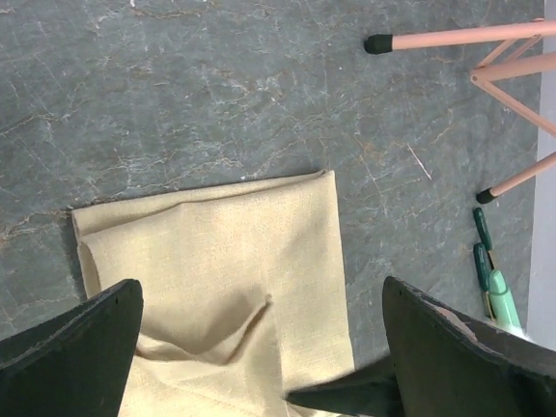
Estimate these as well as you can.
**Question:** Would you say the beige napkin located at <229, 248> is left or right of the gripper?
a. left
b. right
**Answer:** a

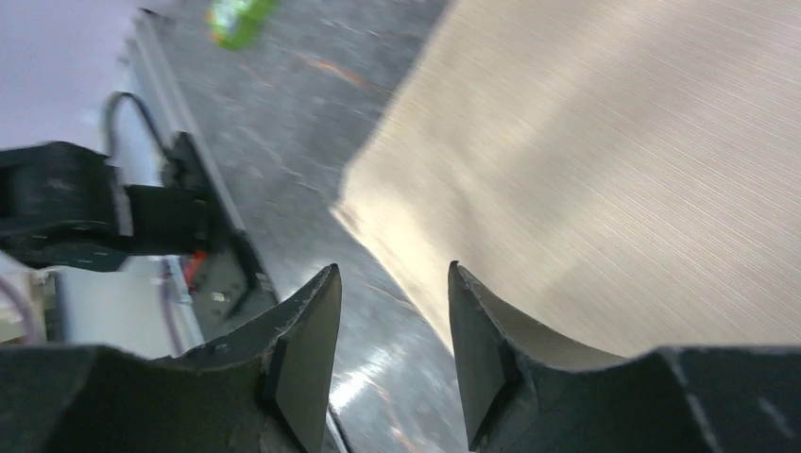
**Question:** Would you say the cloth located at <576, 162> is left or right of the gripper?
a. right
b. left
**Answer:** a

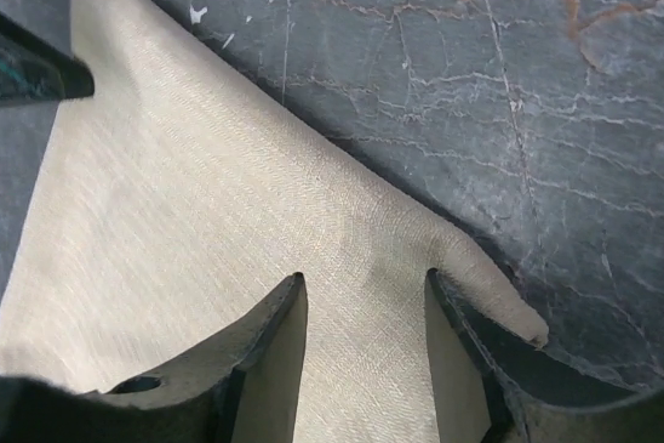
**Question:** Would you say the beige napkin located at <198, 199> is left or right of the gripper?
a. left
b. right
**Answer:** a

